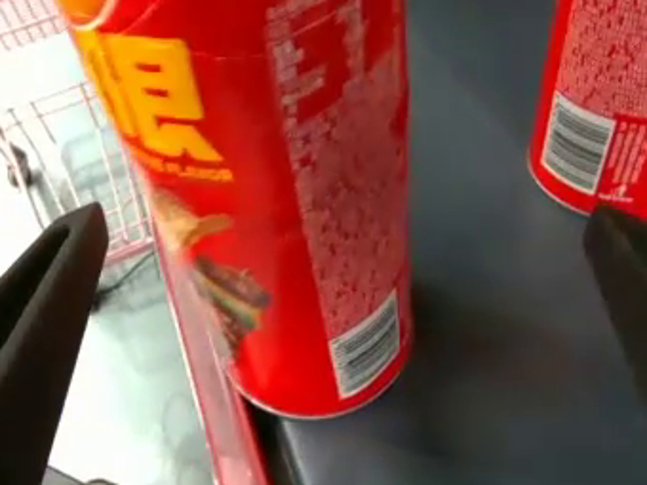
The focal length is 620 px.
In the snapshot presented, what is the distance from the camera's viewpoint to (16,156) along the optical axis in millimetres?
1588

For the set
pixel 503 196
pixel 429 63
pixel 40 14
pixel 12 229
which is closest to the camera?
pixel 503 196

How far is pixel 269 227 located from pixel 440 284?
0.111 m

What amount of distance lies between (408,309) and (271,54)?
10.9 centimetres

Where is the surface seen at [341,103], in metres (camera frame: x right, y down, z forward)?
(0.003, -0.025, 0.114)

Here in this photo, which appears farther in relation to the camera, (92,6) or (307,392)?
(307,392)

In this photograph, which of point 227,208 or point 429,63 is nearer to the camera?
point 227,208

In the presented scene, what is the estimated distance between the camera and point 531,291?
0.220 m

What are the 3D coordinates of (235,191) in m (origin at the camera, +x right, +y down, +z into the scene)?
(-0.017, -0.010, 0.121)

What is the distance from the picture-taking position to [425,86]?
300 millimetres

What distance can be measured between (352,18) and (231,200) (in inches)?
1.64

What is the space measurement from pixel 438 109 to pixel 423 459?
0.163 meters

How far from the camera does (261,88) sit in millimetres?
104

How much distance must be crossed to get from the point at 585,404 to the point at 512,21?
21.3 cm

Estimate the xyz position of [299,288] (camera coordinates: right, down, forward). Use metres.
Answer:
(-0.006, 0.011, 0.146)

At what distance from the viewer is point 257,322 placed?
6.20 inches

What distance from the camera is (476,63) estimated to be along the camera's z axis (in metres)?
0.309

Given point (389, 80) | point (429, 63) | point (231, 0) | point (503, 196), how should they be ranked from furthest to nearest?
1. point (429, 63)
2. point (503, 196)
3. point (389, 80)
4. point (231, 0)

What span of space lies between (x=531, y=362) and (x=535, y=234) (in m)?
0.054

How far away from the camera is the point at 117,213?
1486 mm

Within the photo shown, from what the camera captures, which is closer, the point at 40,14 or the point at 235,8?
the point at 235,8

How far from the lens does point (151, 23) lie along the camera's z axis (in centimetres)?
9.4

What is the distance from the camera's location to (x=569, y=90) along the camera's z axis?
21.5 centimetres
